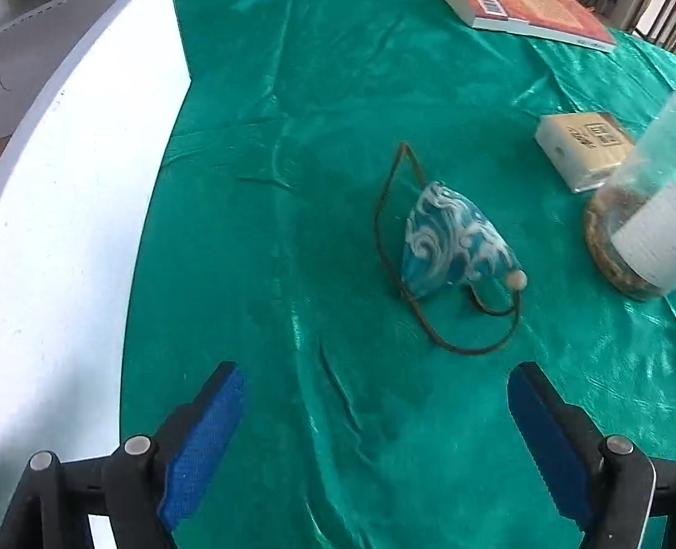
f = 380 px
Is the tissue pack @ (586, 147) or is the blue-and-white wave-patterned cloth pouch @ (454, 246) the farther one from the camera? Answer: the tissue pack
Is the spot at (156, 291) or is the green tablecloth @ (310, 101) the farther one from the camera? Answer: the green tablecloth @ (310, 101)
Is the spot at (481, 478) or is the orange book @ (525, 6) the farther one from the camera? Answer: the orange book @ (525, 6)
Is the spot at (479, 254) or is the spot at (192, 288) the farther one from the camera? Answer: the spot at (192, 288)
Is the spot at (488, 471) or is the spot at (657, 346) the farther one from the camera? Answer: the spot at (657, 346)
At what distance from the camera does the spot at (432, 202) appear? Answer: approximately 15.9 cm
Q: distance between the blue-and-white wave-patterned cloth pouch @ (454, 246) and the orange book @ (525, 6)? Answer: approximately 35.5 cm
